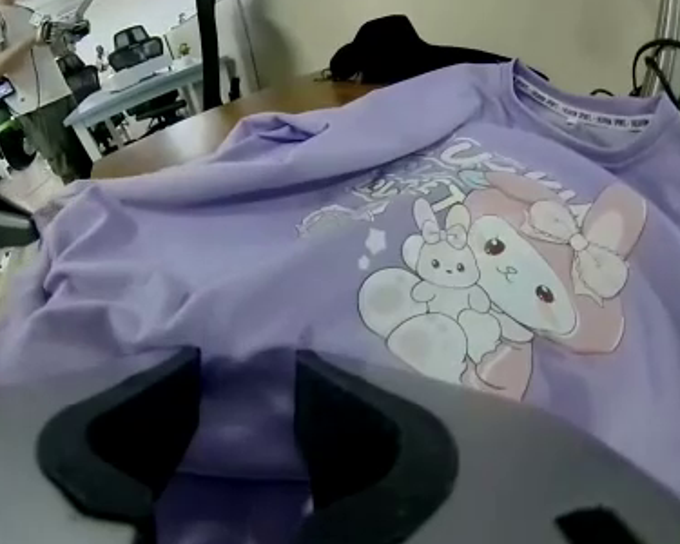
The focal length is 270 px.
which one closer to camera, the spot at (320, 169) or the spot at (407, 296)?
the spot at (407, 296)
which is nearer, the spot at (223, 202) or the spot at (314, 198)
the spot at (223, 202)
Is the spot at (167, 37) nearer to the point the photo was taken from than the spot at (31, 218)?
no
